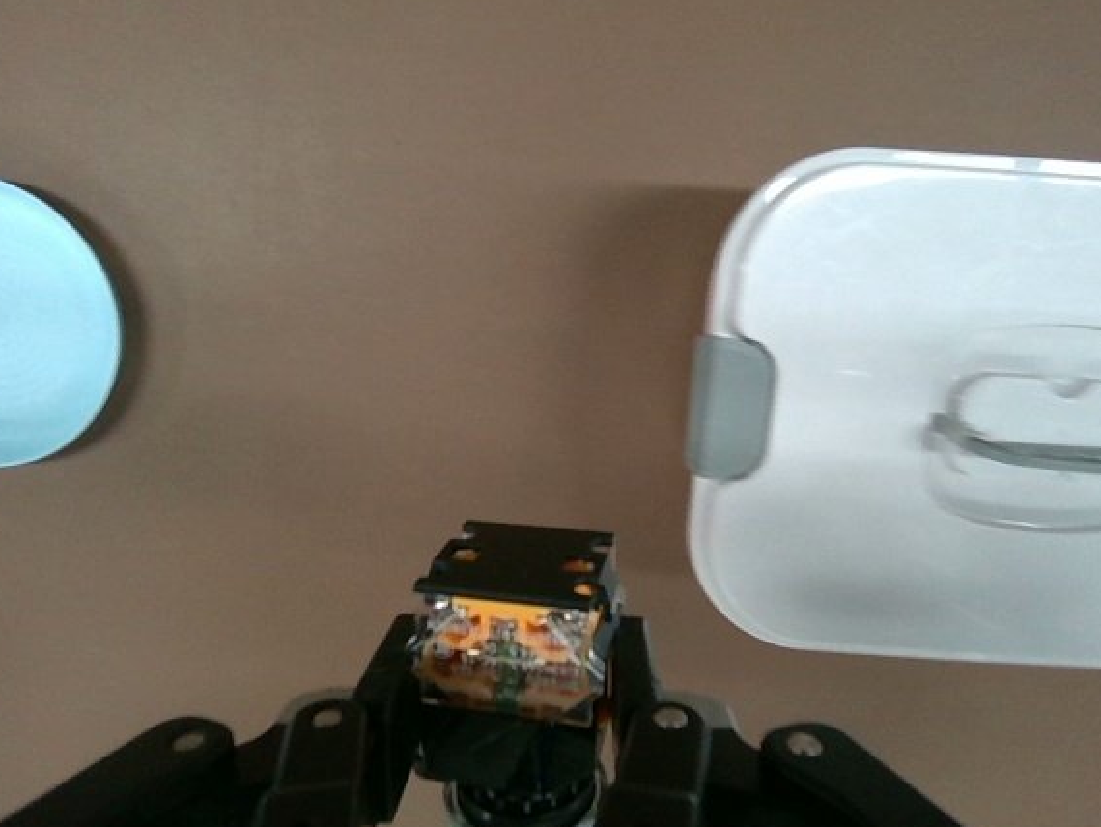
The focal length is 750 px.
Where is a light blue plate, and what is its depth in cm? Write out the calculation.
Pixel: (28, 304)
Edges: (30, 196), (30, 460)
Size in the image = 460 - 196 = 264 px
Real size ≈ 16.9 cm
Distance from the camera = focal length · real size / size in the image = 750 · 16.9 / 264 = 48.0 cm
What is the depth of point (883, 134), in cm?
46.2
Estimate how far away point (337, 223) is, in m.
0.47
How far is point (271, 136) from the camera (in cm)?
46.3
